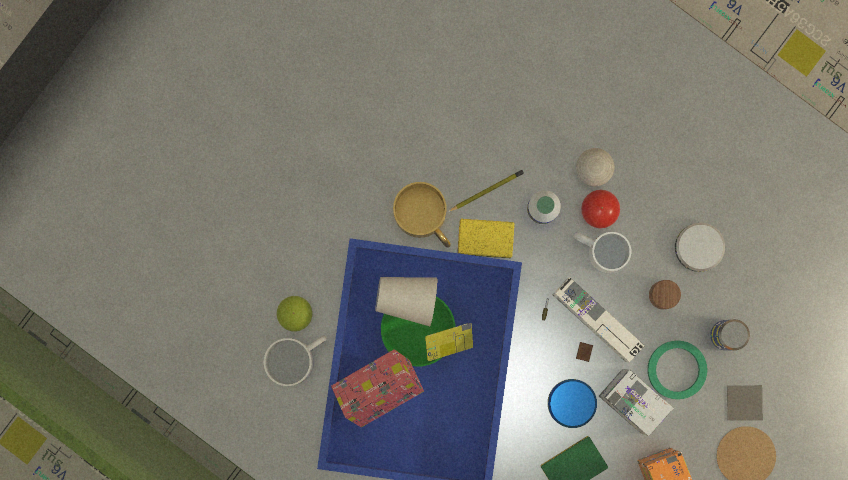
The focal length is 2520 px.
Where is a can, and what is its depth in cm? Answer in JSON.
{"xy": [700, 247], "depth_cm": 437.3}
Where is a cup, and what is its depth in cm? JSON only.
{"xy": [407, 298], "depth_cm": 429.6}
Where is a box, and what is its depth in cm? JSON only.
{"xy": [377, 388], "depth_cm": 428.9}
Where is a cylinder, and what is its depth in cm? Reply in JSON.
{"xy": [664, 294], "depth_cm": 434.6}
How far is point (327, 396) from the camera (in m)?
4.322
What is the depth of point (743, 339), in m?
4.267
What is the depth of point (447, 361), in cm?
439.7
